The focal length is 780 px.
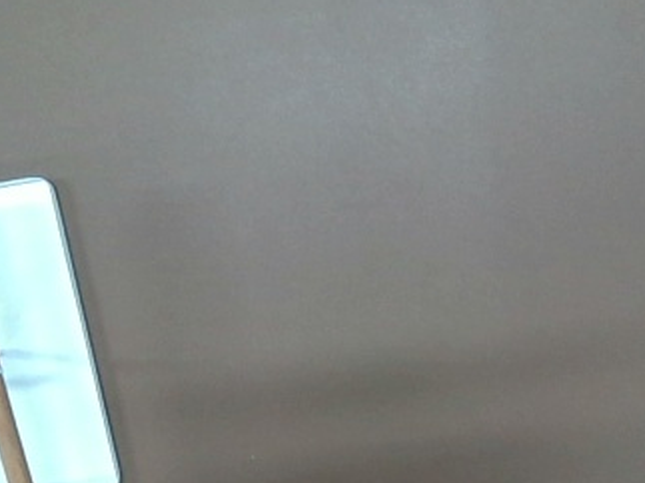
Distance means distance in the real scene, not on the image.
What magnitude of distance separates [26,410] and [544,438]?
0.392m

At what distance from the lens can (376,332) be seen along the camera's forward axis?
0.570m

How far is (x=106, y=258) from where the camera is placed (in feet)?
1.903

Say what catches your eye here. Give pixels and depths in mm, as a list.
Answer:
- rack (56, 358): 583 mm

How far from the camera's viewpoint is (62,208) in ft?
1.902

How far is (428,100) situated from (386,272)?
0.410 ft

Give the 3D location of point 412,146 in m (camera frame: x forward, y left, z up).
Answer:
(0.560, -0.065, 0.066)

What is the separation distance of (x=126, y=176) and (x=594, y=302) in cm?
35.2

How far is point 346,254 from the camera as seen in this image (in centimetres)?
56.8

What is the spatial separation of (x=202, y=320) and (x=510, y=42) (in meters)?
0.296

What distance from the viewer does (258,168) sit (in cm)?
56.8

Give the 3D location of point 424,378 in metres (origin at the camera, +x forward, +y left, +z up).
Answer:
(0.570, -0.077, -0.103)

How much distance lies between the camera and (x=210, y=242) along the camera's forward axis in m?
0.574

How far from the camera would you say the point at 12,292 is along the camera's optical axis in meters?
0.582

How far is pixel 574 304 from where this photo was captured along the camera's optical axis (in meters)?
0.559
